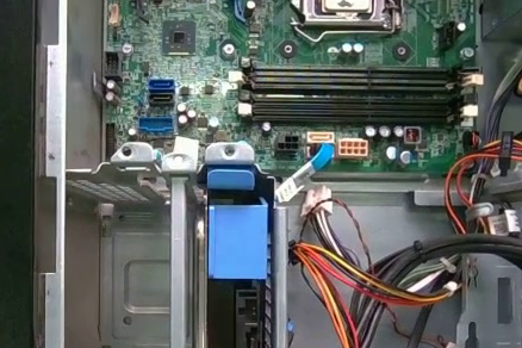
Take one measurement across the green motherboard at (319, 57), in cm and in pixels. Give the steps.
True size ≈ 23.9 cm
Opposite edges: (106, 57), (473, 57)
Size in pixels = 473 − 106 = 367 px
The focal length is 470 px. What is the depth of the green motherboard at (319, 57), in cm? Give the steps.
Depth = focal length × true size ÷ size in pixels = 470 × 23.9 ÷ 367 = 30.6 cm
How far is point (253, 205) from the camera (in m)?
0.17
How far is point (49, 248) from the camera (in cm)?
15.6
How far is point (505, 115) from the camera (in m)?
0.32
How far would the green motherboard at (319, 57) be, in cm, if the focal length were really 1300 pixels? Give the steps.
Depth = focal length × true size ÷ size in pixels = 1300 × 23.9 ÷ 367 = 84.7 cm
